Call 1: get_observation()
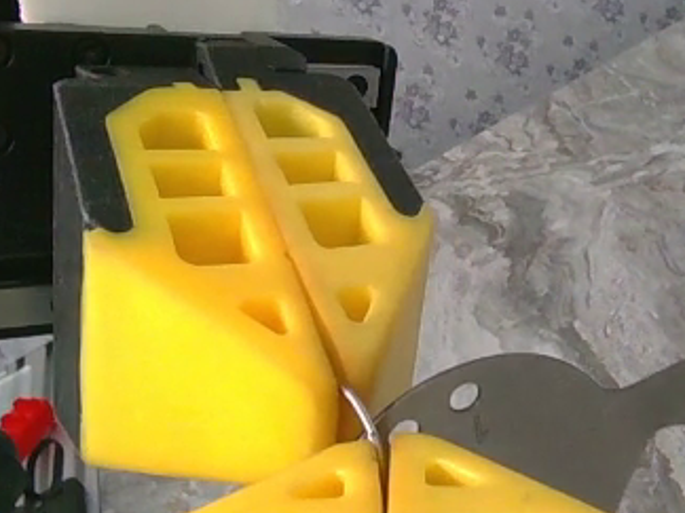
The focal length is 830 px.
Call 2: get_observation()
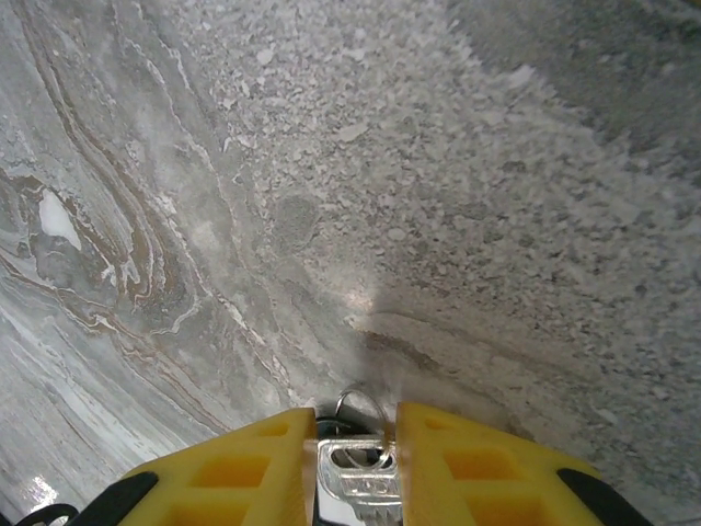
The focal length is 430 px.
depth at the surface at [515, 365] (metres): 0.079
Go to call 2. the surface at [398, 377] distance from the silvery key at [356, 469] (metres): 0.028
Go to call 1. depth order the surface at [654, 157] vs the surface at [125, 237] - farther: surface at [654, 157]
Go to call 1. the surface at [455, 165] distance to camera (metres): 0.744
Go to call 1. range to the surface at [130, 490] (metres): 0.597
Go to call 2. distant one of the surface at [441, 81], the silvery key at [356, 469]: silvery key at [356, 469]
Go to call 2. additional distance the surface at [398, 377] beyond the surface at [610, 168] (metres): 0.032
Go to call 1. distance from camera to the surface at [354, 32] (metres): 0.750
